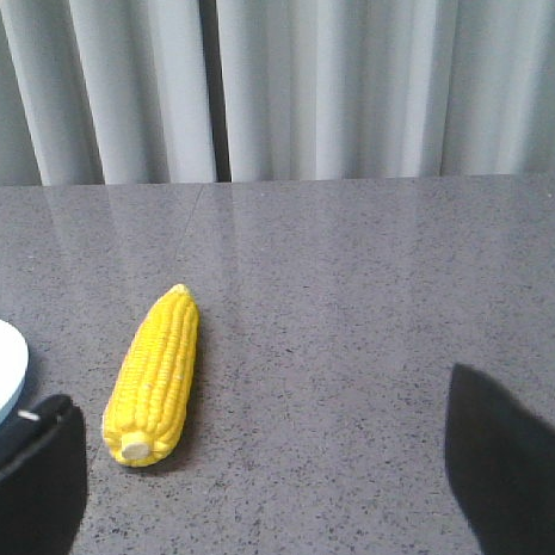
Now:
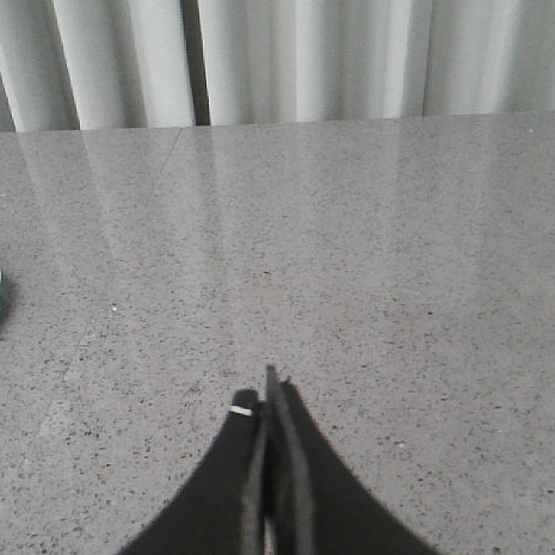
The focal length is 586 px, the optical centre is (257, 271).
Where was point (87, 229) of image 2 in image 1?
[113, 297]
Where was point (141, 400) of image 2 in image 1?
[167, 494]
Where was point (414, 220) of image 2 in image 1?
[434, 294]
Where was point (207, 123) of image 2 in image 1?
[228, 179]
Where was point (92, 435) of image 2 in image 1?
[120, 532]
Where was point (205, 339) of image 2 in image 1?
[230, 426]
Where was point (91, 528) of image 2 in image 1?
out of view
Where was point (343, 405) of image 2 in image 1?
[367, 506]
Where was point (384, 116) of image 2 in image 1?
[403, 175]
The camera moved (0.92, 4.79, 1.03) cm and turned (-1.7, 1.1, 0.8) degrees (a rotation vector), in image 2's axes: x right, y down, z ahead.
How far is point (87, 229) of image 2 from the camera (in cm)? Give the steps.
Same point in image 1: (113, 297)
Lens distortion: small
Without the rotation = (113, 297) rotated by (1.7, -1.1, -0.8) degrees = (101, 282)
Parallax in y = 282 - 229 = 53 px
Pixels from centre = 282 - 271 = 11 px
Depth = (focal length * move down - pixels from centre * move ahead) / parallax = (586 * 4.79 - 11 * 1.03) / 53 = (2806.94 - 11.33) / 53 = 2795.61 / 53 = 52.7 cm
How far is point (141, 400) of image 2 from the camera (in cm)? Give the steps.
Same point in image 1: (167, 494)
Lens distortion: small
Without the rotation = (167, 494) rotated by (1.7, -1.1, -0.8) degrees = (159, 476)
Parallax in y = 476 - 400 = 76 px
Pixels from centre = 476 - 271 = 205 px
Depth = (focal length * move down - pixels from centre * move ahead) / parallax = (586 * 4.79 - 205 * 1.03) / 76 = (2806.94 - 211.15) / 76 = 2595.79 / 76 = 34.2 cm
